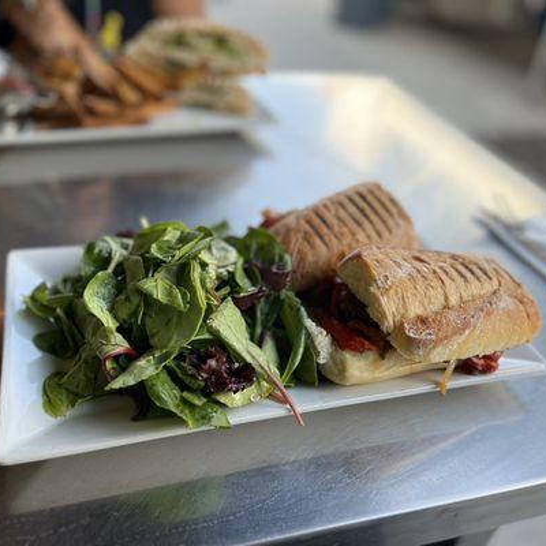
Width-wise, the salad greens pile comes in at one hundred fifty-five millimetres.
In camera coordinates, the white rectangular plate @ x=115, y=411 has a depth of five hundred nineteen millimetres.
